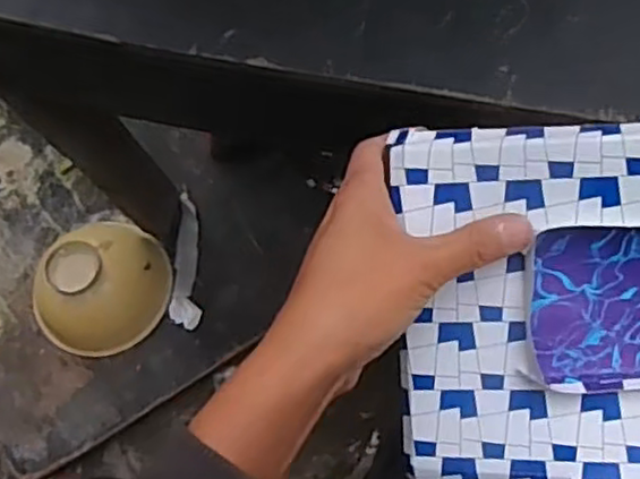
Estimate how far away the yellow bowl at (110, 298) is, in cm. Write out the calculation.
Opposite edges: (32, 289), (172, 289)
Actual span ≈ 17.9 cm
Span in pixels = 172 - 32 = 140 px
Focal length ≈ 760 px
Depth = focal length × actual span / span in pixels = 760 × 17.9 / 140 = 97.2 cm
